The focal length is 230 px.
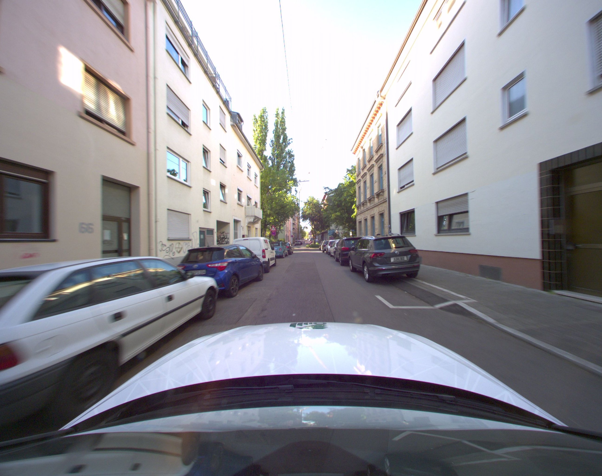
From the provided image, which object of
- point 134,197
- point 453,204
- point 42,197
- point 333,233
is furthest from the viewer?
point 333,233

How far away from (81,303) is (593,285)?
28.5 ft

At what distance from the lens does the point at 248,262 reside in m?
7.51

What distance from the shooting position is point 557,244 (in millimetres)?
5358

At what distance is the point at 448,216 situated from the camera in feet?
30.8

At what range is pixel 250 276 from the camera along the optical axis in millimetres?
7598

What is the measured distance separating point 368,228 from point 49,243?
2001 centimetres

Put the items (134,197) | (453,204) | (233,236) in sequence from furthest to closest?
(233,236), (453,204), (134,197)

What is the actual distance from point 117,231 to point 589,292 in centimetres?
1288

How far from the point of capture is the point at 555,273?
17.4 feet

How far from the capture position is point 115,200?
7695 millimetres

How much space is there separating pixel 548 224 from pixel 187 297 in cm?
801

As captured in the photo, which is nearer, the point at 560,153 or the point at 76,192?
the point at 560,153

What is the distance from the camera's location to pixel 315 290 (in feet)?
23.4

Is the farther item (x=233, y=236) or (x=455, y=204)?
(x=233, y=236)

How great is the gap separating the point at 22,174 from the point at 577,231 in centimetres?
1285

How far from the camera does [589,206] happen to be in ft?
17.7

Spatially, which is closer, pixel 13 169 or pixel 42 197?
pixel 13 169

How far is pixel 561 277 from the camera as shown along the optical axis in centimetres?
529

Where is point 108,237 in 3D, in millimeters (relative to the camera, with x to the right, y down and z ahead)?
(-6459, 14, 7408)

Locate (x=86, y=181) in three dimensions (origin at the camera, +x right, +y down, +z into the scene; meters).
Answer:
(-6.12, -1.51, 6.30)

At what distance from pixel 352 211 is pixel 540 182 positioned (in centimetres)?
2770

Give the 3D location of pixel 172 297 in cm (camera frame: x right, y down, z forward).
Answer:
(-197, 89, 336)
